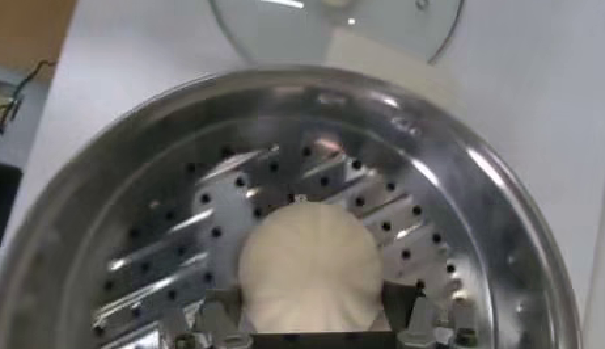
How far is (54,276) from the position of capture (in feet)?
0.82

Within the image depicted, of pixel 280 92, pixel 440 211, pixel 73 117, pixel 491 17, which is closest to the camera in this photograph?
pixel 280 92

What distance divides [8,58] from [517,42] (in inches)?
48.88

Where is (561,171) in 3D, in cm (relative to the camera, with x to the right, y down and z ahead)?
(28.9, -0.3, 48.0)

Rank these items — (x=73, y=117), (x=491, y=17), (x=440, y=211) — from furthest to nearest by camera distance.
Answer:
(x=491, y=17)
(x=73, y=117)
(x=440, y=211)

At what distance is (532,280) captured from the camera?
23.6 centimetres

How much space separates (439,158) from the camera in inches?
10.59

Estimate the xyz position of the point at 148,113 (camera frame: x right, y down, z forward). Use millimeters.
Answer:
(-88, -35, 249)

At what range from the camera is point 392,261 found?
29.0 centimetres

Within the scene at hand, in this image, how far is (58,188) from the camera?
0.683 feet

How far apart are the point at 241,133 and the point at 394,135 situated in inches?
3.91

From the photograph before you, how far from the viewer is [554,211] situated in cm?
47.2

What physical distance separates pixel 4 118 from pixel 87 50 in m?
0.69

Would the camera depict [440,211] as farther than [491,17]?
No

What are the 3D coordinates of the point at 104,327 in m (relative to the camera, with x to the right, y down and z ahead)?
(-0.126, 0.097, 0.267)

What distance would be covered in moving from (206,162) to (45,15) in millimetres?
1188

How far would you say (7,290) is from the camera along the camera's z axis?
20.2cm

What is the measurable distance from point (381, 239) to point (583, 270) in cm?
31.4

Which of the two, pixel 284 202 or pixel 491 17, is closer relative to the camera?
pixel 284 202

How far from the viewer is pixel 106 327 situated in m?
0.27

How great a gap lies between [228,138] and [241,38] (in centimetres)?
21.3

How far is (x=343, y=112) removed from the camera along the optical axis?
0.27 meters
